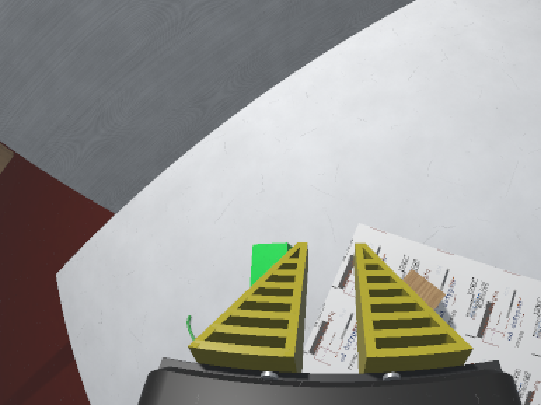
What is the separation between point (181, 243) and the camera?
39.7 cm

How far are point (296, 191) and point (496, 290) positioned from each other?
23.0 cm

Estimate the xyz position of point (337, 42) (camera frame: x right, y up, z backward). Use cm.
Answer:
(16.0, 41.3, -77.1)

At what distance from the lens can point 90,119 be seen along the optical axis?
0.611m

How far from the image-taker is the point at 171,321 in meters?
0.361

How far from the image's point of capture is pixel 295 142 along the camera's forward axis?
0.391m

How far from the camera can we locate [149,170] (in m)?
0.793

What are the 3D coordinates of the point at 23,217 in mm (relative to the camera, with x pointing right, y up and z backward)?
(-1785, -128, -1919)

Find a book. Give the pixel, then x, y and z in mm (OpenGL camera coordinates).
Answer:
[471, 306], at (170, -93, -238)

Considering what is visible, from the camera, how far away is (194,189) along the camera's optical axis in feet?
1.385

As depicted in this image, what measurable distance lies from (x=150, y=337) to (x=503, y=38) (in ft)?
2.006

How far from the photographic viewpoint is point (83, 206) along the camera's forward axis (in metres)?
1.628

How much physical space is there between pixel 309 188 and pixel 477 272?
0.195 metres

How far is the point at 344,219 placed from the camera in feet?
1.080

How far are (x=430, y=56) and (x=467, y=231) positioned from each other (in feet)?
0.802
